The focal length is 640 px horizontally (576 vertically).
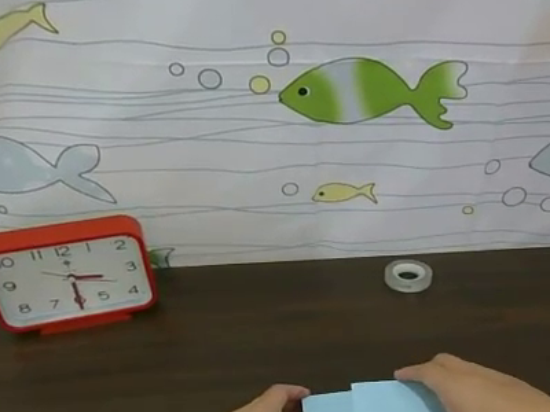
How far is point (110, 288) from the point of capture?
645 mm

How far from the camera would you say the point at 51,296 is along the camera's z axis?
63.1cm

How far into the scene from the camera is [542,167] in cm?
67.1

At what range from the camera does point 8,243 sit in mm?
613

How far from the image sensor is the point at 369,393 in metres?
0.432

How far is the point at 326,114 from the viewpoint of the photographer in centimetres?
62.2

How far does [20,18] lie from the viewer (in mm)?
575

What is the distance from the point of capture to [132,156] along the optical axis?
63.9cm

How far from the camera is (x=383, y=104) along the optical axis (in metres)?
0.624
